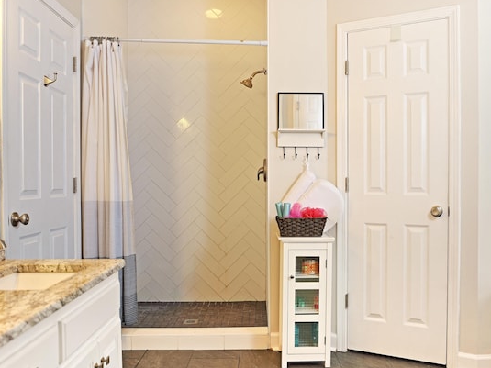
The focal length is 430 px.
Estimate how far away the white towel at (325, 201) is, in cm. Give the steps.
Endpoints: (310, 186), (339, 220)
Physical size ≈ 28.9 cm
Size in pixels = sqrt((339 - 310)^2 + (220 - 186)^2) = 45 px
Distance from the camera = focal length * physical size / size in pixels = 430 * 28.9 / 45 = 276.2 cm
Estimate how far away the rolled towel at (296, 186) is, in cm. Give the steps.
Endpoints: (309, 169), (282, 202)
Physical size ≈ 27.4 cm
Size in pixels = sqrt((309 - 282)^2 + (202 - 169)^2) = 43 px
Distance from the camera = focal length * physical size / size in pixels = 430 * 27.4 / 43 = 274.0 cm
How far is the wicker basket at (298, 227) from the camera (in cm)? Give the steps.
Endpoints: (275, 219), (326, 221)
Physical size ≈ 30.8 cm
Size in pixels = sqrt((326 - 275)^2 + (221 - 219)^2) = 51 px
Distance from the camera = focal length * physical size / size in pixels = 430 * 30.8 / 51 = 259.7 cm
